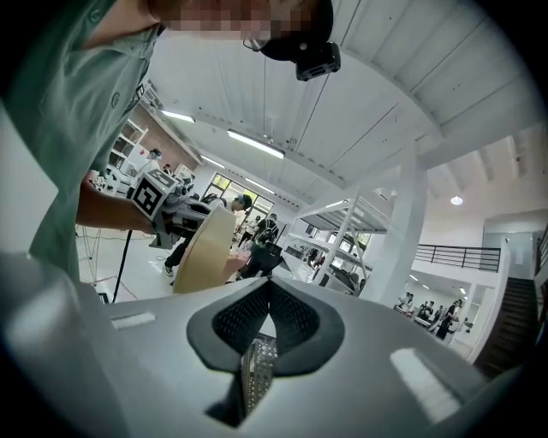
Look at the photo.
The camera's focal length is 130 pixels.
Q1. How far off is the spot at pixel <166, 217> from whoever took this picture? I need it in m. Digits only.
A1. 0.217

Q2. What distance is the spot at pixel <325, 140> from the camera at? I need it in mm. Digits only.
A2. 1765

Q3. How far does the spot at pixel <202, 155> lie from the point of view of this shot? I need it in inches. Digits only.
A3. 191.6

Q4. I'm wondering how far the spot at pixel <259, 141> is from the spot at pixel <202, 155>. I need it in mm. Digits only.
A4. 4099

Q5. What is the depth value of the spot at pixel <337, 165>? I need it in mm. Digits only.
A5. 2139

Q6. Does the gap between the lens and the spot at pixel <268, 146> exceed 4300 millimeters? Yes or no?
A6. no

